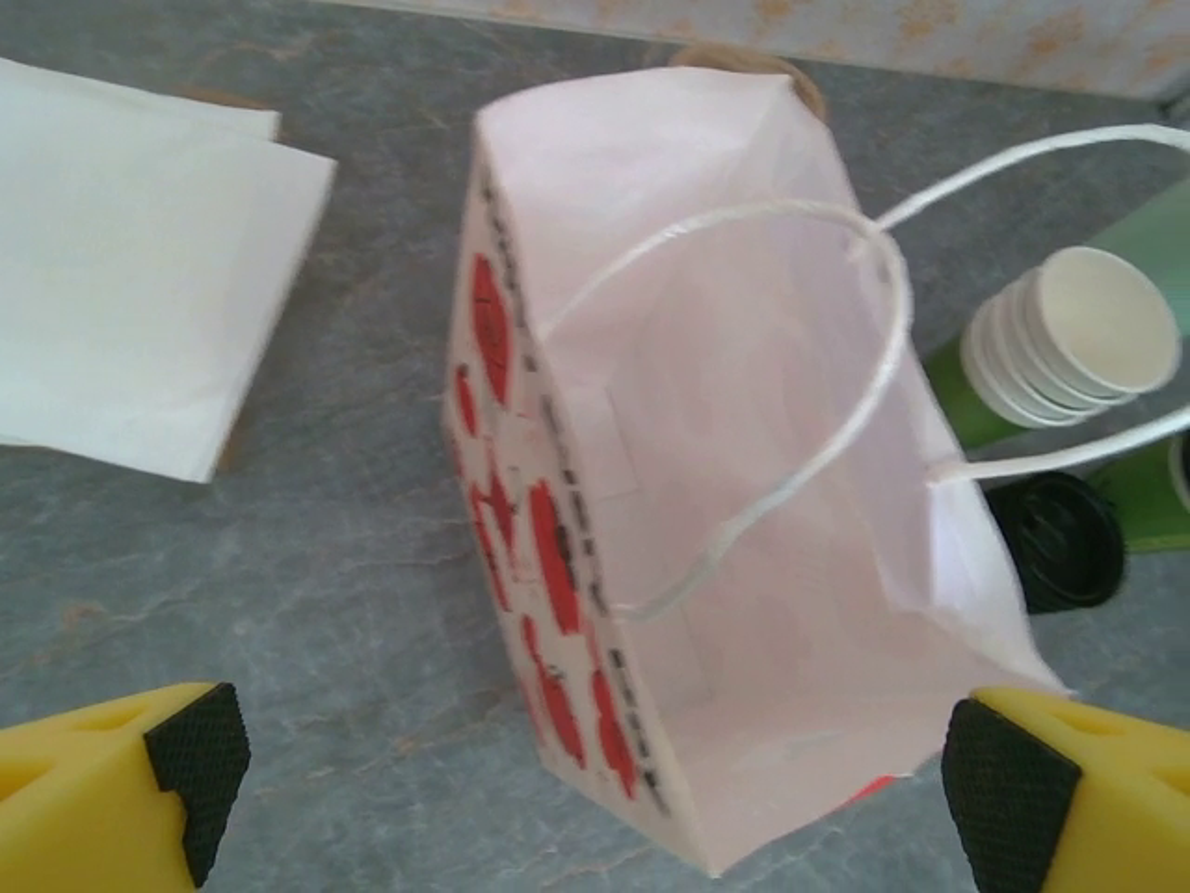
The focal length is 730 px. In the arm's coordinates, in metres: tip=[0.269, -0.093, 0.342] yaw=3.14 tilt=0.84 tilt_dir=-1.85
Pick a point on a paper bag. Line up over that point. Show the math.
Paper bag: at (744, 484)
Where the gripper would land: (428, 712)
Error right in the image ~ 0.131 m
Error up in the image ~ 0.100 m
Image right, in the arm's axes = (cos(yaw), sin(yaw)) = (cos(3.14), sin(3.14)) = (-1.000, 0.002)
Image up, in the arm's axes = (-sin(yaw), cos(yaw)) = (-0.002, -1.000)
Move = error right * image right + error up * image up = 0.131 * (-1.000, 0.002) + 0.100 * (-0.002, -1.000) = (-0.131, -0.100) m
Goal = tip + move = (0.269, -0.093) + (-0.131, -0.100) = (0.138, -0.193) m
Length of the move = sqrt((-0.131)**2 + (-0.100)**2) = 0.165 m
Lined up already (within 0.02 m)? 0.165 >= 0.02, so no
